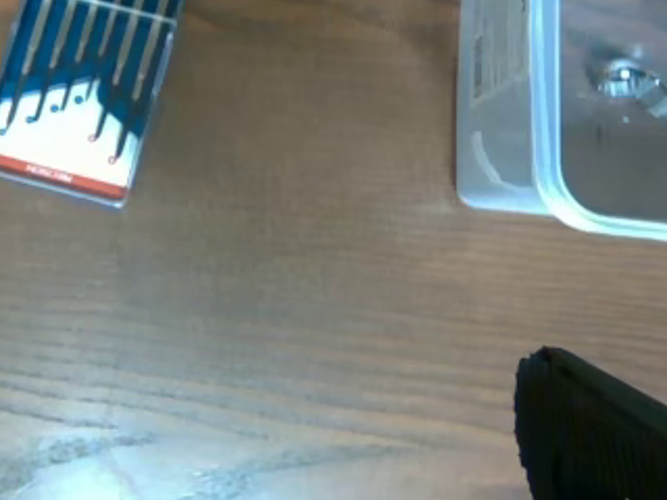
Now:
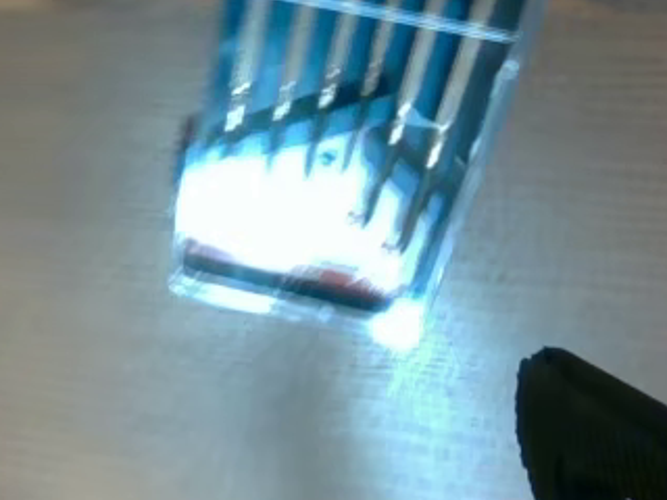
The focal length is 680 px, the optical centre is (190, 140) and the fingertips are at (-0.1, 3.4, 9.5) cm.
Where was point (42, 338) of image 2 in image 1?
out of view
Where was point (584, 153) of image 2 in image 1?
[219, 103]
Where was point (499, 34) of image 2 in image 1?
[168, 19]
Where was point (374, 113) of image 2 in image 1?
[104, 66]
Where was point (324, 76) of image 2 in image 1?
[77, 45]
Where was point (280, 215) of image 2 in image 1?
[47, 134]
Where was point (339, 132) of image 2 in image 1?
[84, 78]
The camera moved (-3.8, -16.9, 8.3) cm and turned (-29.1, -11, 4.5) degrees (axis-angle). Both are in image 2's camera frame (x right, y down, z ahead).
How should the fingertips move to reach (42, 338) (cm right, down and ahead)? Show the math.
Same point in image 1: out of view, so can't triangulate
Depth by eye ≈ 22.2 cm
Right of the camera = (x - centre x) * depth / focal length = (42 - 190) * 22.2 / 680 = -4.8 cm
Down from the camera = (y - centre y) * depth / focal length = (338 - 140) * 22.2 / 680 = 6.5 cm
Offset = (right, down, depth) - fingertips = (-4.8, 6.5, 22.2) - (-0.1, 3.4, 9.5) = (-4.7, 3.1, 12.7) cm
If I closed now, would that point be between the fingertips? no
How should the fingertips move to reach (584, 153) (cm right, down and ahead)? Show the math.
Same point in image 1: (219, 103)
Lens distortion: small
Corrected for the turn = (219, 103) rotated by (29.1, 11, -4.5) degrees = (354, -306)
Parallax in y = -306 - 153 = -459 px
Pixels from centre = -306 - 140 = -446 px
Depth = (focal length * move down - pixels from centre * move ahead) / parallax = (680 * (-16.9) - (-446) * 8.3) / (-459) = (-11492 - (-3701.8)) / (-459) = -7790.2 / (-459) = 17.0 cm
Right of the camera ≈ 10.0 cm
Down from the camera ≈ 0.3 cm
Offset = (right, down, depth) - fingertips = (10.0, 0.3, 17.0) - (-0.1, 3.4, 9.5) = (10.1, -3.1, 7.5) cm
If I closed now, would that point be between the fingertips? no
